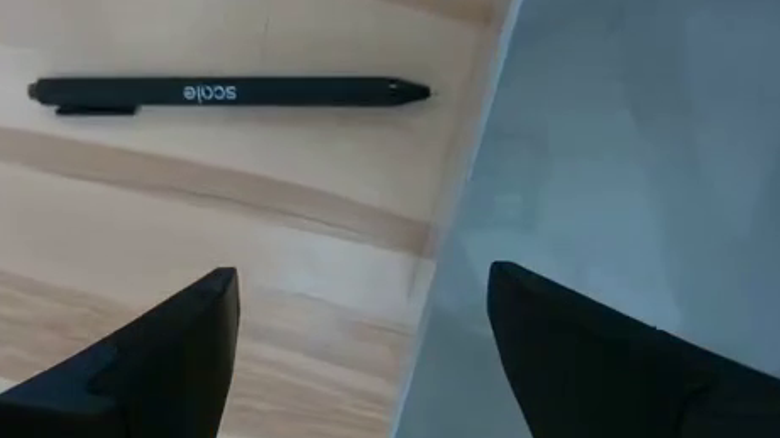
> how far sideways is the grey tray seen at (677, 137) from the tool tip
Best guess: 11.2 centimetres right.
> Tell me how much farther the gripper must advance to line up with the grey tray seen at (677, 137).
8.0 centimetres.
